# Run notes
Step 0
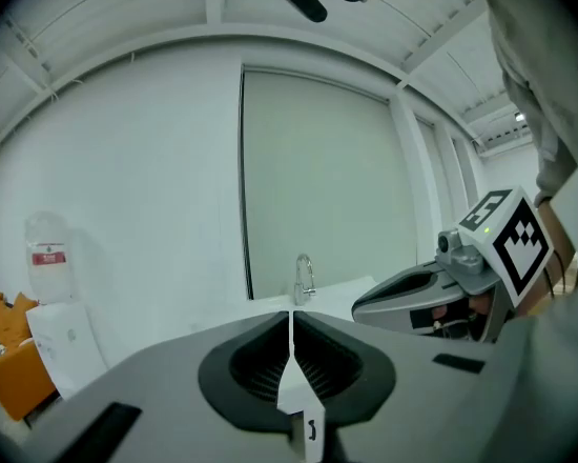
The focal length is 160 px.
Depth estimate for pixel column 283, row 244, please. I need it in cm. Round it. 96 cm
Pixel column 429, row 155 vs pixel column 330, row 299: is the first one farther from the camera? Yes
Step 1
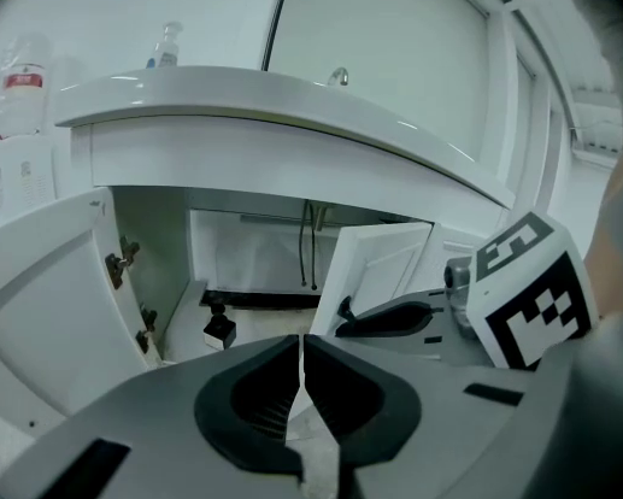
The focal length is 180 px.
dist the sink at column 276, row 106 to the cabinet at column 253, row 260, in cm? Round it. 72 cm
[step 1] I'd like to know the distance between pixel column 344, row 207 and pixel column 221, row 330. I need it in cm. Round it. 64 cm
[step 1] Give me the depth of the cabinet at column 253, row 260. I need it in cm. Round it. 82 cm
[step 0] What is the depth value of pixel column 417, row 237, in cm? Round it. 130 cm
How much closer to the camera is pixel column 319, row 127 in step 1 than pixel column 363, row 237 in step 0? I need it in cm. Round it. 92 cm
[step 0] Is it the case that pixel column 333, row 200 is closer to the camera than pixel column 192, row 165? No
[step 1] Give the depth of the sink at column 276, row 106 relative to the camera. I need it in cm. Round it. 17 cm
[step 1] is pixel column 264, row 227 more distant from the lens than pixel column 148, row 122 Yes
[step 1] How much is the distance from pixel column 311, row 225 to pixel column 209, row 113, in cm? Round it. 61 cm
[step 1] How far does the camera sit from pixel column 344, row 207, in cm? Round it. 76 cm
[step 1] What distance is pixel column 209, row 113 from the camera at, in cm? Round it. 17 cm
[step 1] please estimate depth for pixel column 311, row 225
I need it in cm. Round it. 77 cm
